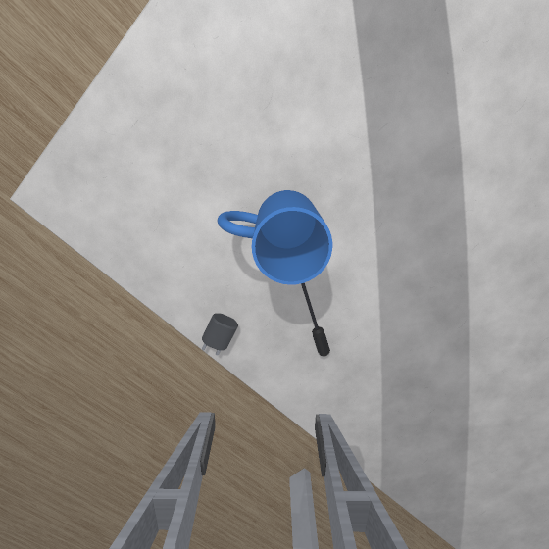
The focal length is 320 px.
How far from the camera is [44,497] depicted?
1629mm

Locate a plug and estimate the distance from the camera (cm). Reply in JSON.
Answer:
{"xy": [219, 332], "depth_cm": 39.2}

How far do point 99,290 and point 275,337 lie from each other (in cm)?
100.8

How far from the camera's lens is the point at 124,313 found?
4.027 ft

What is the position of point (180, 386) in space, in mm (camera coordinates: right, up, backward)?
(-400, -479, -1363)

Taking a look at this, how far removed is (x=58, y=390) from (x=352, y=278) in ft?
4.91

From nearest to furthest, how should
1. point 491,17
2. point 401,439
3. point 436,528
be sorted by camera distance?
point 491,17 → point 401,439 → point 436,528

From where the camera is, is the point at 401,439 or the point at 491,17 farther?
the point at 401,439

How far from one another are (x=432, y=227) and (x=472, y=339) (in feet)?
0.57

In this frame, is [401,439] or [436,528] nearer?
[401,439]

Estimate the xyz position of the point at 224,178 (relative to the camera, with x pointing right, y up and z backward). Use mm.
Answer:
(-55, 104, -348)

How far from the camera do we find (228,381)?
1.35 meters

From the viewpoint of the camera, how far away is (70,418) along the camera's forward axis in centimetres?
142.7

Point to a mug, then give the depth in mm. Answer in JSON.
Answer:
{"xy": [284, 237], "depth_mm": 369}

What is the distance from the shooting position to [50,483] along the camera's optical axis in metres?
1.59

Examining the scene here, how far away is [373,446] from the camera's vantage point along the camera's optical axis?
0.50 meters

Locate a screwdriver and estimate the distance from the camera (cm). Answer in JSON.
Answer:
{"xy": [317, 330], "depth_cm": 40.6}

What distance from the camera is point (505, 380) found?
45.4 centimetres

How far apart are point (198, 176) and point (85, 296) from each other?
42.34 inches

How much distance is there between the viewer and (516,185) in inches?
13.85
